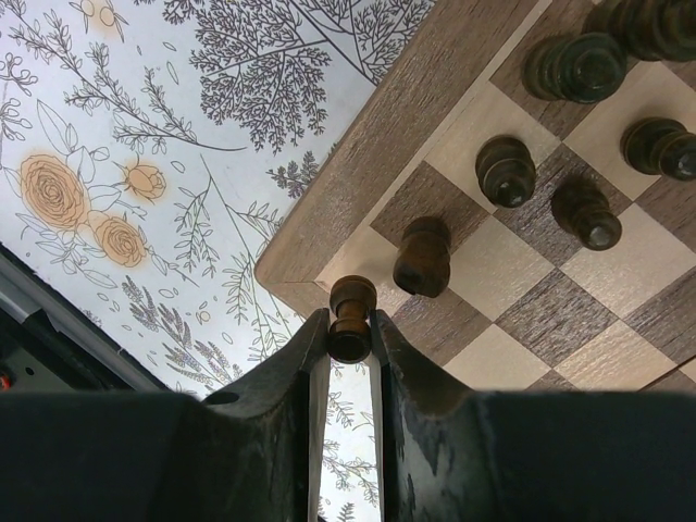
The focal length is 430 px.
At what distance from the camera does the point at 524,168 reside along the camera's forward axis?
0.104 metres

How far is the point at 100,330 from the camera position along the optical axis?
248mm

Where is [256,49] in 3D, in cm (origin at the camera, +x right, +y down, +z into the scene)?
(-3.7, -8.4, 16.3)

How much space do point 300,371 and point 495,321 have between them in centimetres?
9.6

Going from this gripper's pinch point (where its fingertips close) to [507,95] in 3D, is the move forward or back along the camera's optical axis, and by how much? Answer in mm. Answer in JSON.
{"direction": "back", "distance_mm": 20}

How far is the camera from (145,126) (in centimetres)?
18.7

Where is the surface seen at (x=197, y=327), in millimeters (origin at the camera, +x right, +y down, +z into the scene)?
(-84, 34, 230)

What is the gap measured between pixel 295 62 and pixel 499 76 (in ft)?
0.255

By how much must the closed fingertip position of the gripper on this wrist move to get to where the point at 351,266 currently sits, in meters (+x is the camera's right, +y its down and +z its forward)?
(0.002, -0.019, 0.016)

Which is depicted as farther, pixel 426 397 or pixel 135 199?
pixel 135 199

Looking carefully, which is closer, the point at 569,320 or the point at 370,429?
the point at 569,320

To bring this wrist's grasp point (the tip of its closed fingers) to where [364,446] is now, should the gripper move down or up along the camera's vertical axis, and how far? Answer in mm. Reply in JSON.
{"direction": "down", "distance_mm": 82}

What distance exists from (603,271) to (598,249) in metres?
0.033

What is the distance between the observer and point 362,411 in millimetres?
228

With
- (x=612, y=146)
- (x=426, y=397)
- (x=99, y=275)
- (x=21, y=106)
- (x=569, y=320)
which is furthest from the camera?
(x=99, y=275)

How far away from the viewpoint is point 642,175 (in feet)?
0.425

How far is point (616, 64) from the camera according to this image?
0.081m

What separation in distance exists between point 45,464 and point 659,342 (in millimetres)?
177

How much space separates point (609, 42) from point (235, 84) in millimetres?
135

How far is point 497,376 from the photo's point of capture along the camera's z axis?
17.0 centimetres

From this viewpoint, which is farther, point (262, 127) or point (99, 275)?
point (99, 275)

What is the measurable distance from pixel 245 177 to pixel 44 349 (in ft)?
0.608

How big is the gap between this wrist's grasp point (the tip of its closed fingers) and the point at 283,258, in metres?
0.040

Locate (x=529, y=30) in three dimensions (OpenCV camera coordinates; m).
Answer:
(0.051, -0.067, 0.121)

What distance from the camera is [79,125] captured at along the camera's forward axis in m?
0.194

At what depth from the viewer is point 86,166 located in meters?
0.203

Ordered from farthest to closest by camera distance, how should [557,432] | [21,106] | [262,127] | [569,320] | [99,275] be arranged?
[99,275]
[21,106]
[262,127]
[569,320]
[557,432]
